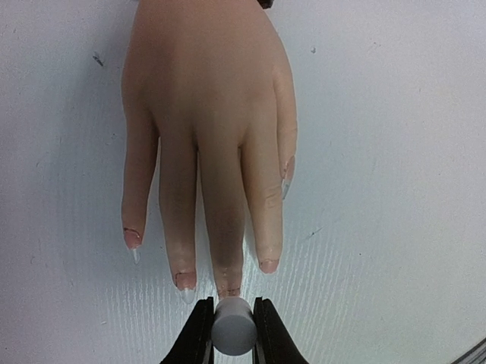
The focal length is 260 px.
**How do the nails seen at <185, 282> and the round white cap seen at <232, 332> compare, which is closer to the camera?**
The round white cap is closer.

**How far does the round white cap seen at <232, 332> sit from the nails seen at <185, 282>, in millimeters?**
Just about 51 mm.

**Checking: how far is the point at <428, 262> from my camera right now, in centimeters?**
The point at <428, 262> sits about 18.2 cm away.

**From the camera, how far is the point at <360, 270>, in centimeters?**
Roughly 16.3 cm.

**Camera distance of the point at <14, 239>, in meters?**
I'd say 0.112 m.

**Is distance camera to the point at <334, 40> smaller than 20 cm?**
yes

